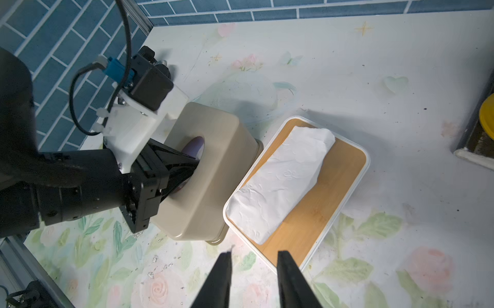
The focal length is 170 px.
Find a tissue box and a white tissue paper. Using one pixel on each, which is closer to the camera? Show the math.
Tissue box: at (301, 232), depth ≈ 20.8 cm
White tissue paper: at (261, 203), depth ≈ 17.6 cm
Depths: 17.6 < 20.8
Closer to the camera: white tissue paper
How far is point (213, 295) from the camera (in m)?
0.064
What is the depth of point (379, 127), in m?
0.279
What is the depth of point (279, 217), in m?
0.167
